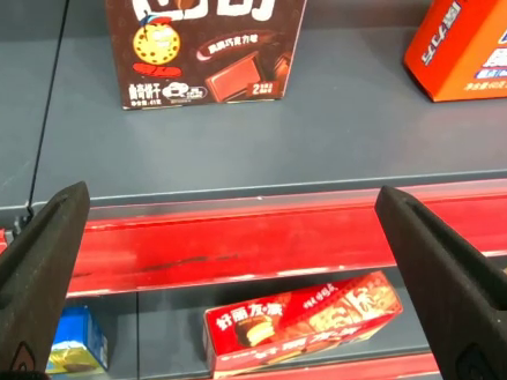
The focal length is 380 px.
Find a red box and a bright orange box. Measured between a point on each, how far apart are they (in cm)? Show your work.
Red box: at (304, 323), depth ~ 45.3 cm
Bright orange box: at (499, 46), depth ~ 19.2 cm
Difference across the image ~ 22.6 cm
Depth difference = 45.3 - 19.2 = 26.1 cm
Distance = sqrt(difference across the image**2 + depth difference**2) = sqrt(22.6**2 + 26.1**2) = 34.5 cm
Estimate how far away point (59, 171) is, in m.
0.186
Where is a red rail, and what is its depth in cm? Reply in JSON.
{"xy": [244, 241], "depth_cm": 18.6}
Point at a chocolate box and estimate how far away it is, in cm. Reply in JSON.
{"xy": [209, 52], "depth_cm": 18.4}
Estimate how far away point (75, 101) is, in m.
0.213
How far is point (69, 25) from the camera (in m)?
0.255
